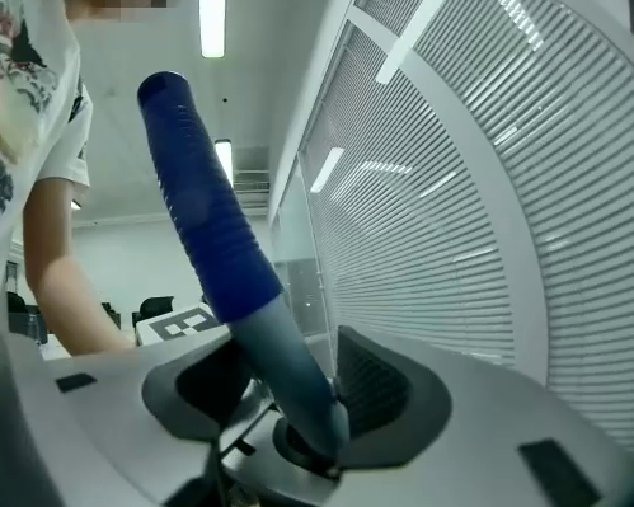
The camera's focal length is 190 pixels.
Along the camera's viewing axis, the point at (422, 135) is 1.8 ft out.
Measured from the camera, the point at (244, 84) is 6.1 ft away.
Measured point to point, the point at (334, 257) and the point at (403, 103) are 3.1 ft apart.
